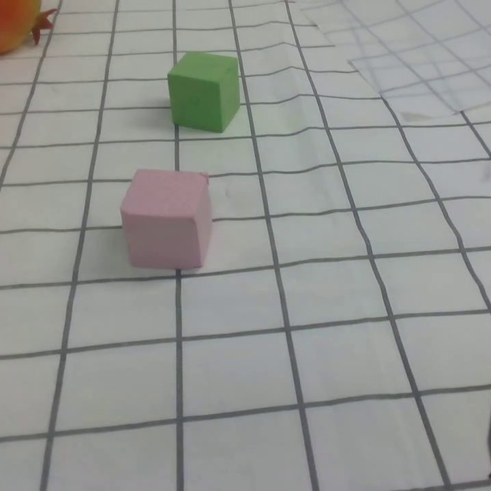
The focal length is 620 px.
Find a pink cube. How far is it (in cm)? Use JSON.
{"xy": [165, 205], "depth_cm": 28.5}
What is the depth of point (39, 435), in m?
0.236
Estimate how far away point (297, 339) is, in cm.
27.2
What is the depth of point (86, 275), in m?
0.298
